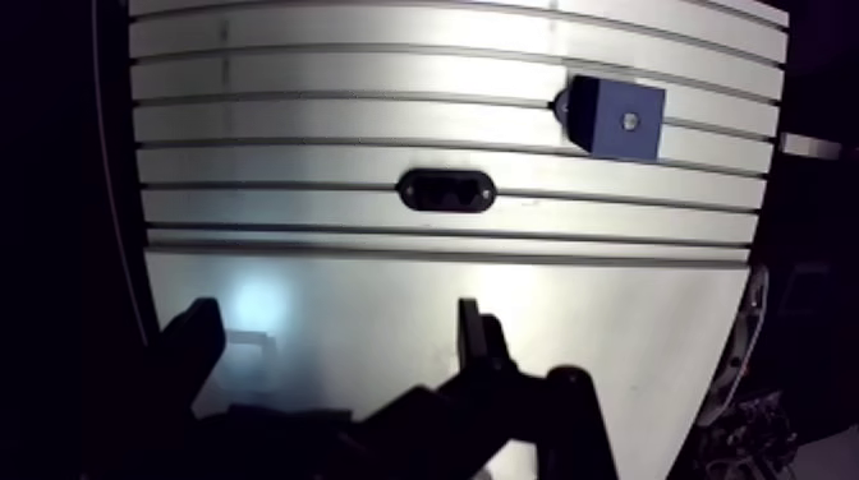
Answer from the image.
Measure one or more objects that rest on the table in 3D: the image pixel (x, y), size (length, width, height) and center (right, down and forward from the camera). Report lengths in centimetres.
- blue block: [605, 118], [8.6, 7.5, 7.1], [18.6, -12.9, 47.1] cm
- black oval plastic part: [421, 189], [10.4, 4.1, 2.1], [1.8, -5.2, 51.7] cm

